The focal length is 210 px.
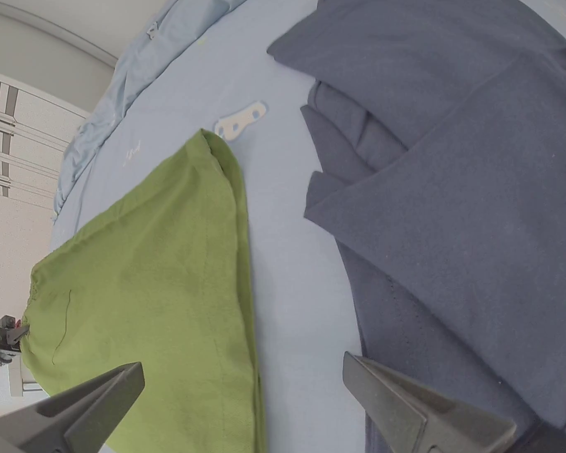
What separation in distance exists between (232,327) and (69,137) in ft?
5.341

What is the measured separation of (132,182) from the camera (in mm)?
243

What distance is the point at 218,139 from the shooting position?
15.1 centimetres

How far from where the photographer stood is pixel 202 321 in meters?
0.112

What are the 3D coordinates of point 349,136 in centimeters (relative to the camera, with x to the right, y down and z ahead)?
(3.5, -4.6, 11.0)

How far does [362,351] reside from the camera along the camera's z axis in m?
0.082

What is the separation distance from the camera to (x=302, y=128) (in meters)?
0.134

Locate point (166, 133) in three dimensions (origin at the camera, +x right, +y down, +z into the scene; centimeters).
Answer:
(-13.6, -11.8, 23.1)

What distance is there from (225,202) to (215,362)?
9.9cm

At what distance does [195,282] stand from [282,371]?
74 mm

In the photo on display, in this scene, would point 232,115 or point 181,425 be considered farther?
point 232,115

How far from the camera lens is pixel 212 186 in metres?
0.143

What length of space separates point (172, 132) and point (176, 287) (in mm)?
191

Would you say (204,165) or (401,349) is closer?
(401,349)

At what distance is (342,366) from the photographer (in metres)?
0.083

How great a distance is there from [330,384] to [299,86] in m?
0.182

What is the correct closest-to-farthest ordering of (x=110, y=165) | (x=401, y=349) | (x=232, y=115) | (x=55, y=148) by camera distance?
(x=401, y=349), (x=232, y=115), (x=110, y=165), (x=55, y=148)

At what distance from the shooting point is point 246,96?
0.173 meters

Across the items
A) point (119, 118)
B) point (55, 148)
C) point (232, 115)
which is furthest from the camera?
point (55, 148)

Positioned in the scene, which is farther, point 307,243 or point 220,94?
point 220,94

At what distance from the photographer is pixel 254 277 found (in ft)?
0.380

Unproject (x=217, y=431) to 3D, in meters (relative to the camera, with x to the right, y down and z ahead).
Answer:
(-0.032, 0.116, 0.085)

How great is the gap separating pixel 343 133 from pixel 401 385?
114 millimetres
